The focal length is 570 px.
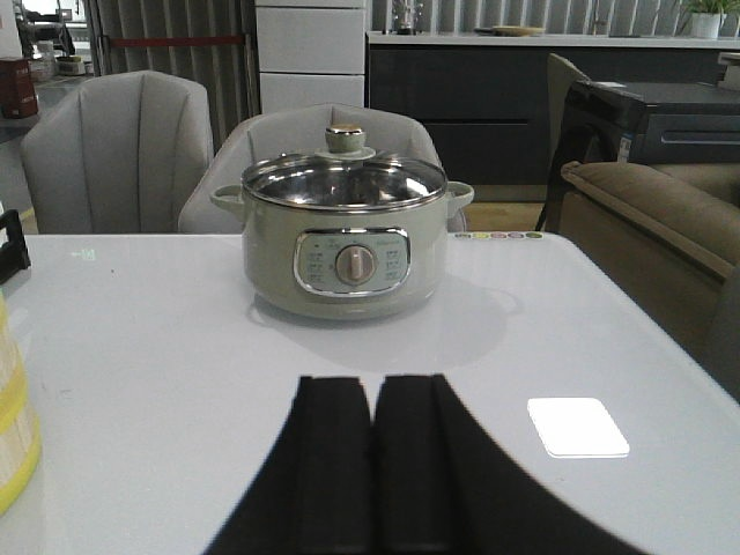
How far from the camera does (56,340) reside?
1.957 feet

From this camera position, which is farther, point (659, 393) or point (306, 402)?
point (659, 393)

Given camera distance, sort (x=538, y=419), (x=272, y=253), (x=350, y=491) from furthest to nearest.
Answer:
1. (x=272, y=253)
2. (x=538, y=419)
3. (x=350, y=491)

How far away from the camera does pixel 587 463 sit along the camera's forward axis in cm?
44.6

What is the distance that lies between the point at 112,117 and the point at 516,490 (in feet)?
5.081

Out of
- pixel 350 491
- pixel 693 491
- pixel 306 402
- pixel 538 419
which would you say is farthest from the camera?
pixel 538 419

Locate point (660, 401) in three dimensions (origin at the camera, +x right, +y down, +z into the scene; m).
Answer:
(0.267, 0.125, 0.520)

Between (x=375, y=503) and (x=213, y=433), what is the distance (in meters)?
0.415

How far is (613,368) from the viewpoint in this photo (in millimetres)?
568

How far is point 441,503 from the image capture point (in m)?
0.088

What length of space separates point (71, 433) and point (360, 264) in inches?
11.45

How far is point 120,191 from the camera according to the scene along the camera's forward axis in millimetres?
1475

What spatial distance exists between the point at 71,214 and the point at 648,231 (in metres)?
1.401

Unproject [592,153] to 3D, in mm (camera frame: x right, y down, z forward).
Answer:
(761, -374, 1927)

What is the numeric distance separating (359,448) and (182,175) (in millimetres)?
1374

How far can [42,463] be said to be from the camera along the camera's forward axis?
1.431ft

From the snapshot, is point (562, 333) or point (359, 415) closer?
point (359, 415)

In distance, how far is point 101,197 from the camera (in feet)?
4.834

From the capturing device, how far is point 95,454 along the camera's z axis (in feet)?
1.460

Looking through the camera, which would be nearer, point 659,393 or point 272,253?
point 659,393

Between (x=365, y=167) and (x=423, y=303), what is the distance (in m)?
0.178

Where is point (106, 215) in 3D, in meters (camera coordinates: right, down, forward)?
(-0.674, -0.126, 1.490)

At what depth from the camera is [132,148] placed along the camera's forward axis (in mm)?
1450
